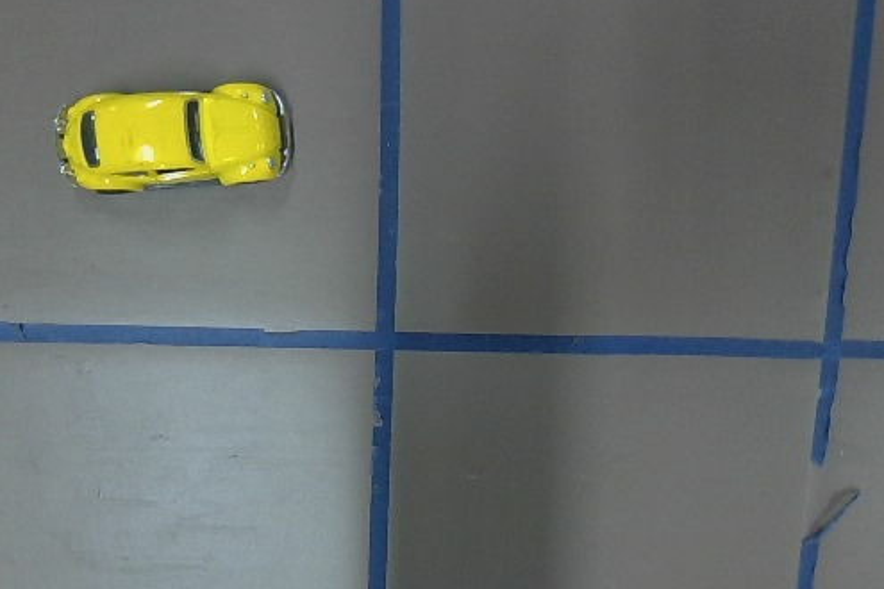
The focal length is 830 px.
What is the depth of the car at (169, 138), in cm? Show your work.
True size ~ 11.4 cm
Edge pixels: (57, 147), (291, 129)
Apparent size = sqrt((291 - 57)**2 + (147 - 129)**2) = 235 px
Depth = focal length * true size / apparent size = 830 * 11.4 / 235 = 40.3 cm
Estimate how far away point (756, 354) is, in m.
0.447
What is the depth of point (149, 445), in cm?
44.5
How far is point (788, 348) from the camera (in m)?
0.447
